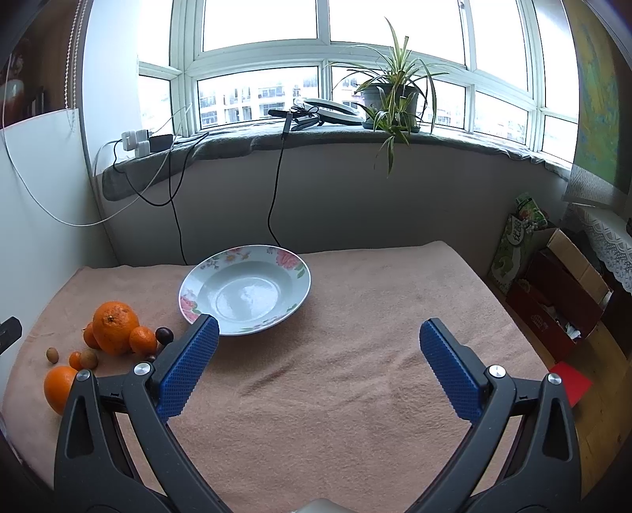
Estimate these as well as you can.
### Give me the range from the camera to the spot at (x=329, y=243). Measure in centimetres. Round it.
I'd estimate 57 cm.

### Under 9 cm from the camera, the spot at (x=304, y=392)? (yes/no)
No

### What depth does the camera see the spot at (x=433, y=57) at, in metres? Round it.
Close to 0.92 m.

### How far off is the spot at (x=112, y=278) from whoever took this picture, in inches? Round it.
Depth: 14 in.

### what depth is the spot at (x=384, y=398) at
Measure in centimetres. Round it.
19 cm.

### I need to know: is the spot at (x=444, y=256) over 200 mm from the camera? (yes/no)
Yes

